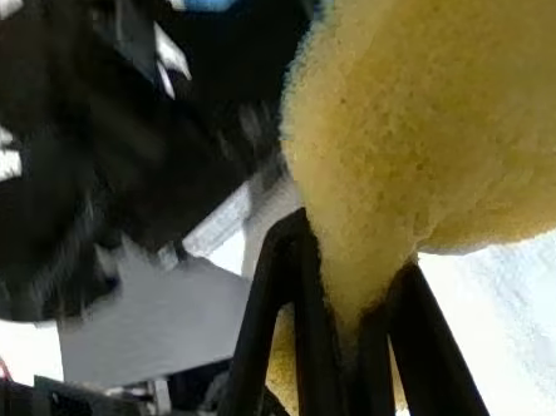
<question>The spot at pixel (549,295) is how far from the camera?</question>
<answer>The camera is 41.4 cm from the spot at pixel (549,295).</answer>
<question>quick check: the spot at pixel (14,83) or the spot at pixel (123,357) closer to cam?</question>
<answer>The spot at pixel (14,83), I think.</answer>
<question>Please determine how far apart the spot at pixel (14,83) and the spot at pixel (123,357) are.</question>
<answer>Around 100.8 cm, point to point.</answer>
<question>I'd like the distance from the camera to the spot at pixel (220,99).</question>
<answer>Its depth is about 33.4 cm.</answer>
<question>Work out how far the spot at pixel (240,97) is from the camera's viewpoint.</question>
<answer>Roughly 33.3 cm.</answer>
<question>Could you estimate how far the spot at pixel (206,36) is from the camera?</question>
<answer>That's 34.0 cm.</answer>
